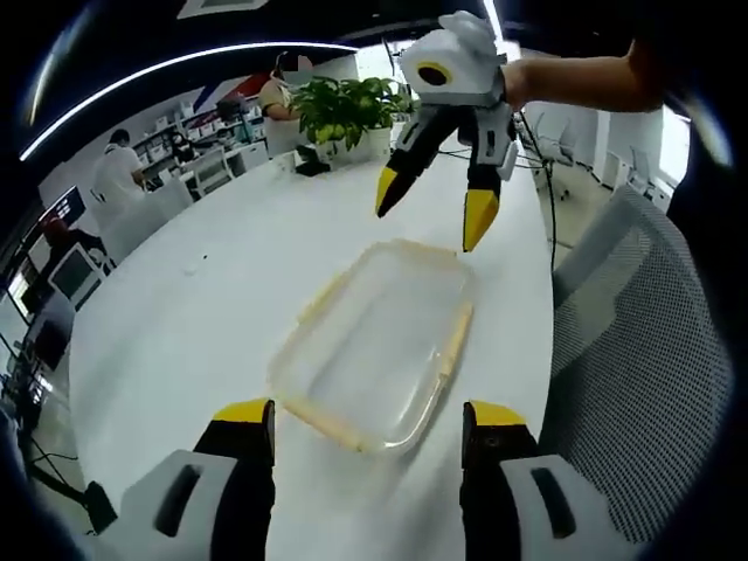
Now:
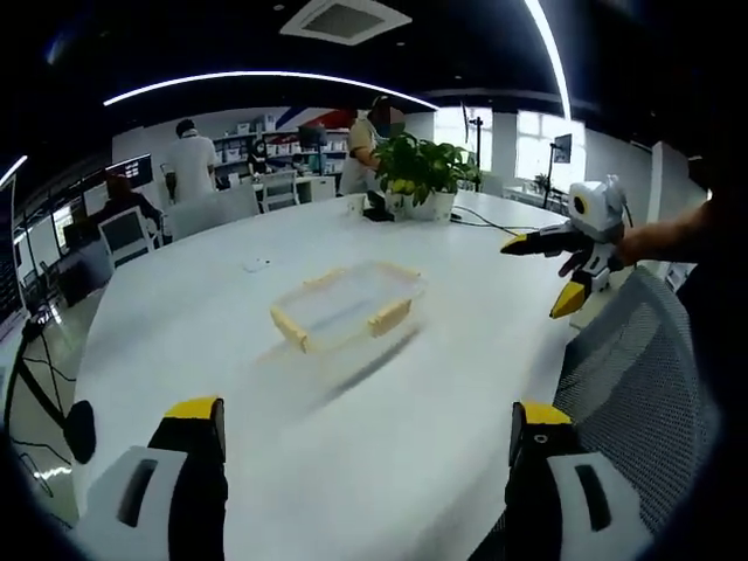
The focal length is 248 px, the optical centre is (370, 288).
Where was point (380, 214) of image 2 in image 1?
[314, 167]
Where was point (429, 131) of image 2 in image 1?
[353, 73]
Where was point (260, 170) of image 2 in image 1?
[186, 158]
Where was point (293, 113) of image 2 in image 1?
[209, 92]
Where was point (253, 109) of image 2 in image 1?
[166, 101]
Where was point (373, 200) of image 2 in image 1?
[304, 154]
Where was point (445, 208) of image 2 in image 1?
[383, 144]
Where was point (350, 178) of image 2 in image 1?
[273, 139]
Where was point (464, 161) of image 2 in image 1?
[394, 92]
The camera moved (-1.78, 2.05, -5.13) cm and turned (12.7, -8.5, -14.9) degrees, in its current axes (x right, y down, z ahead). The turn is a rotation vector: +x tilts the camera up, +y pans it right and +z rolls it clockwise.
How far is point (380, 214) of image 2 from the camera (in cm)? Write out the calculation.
In image 1: (314, 167)
Lens distortion: too large to triangulate
Depth by eye ≈ 86.7 cm
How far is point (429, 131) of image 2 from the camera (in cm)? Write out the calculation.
In image 1: (353, 73)
Lens distortion: too large to triangulate
Depth by eye ≈ 538.2 cm
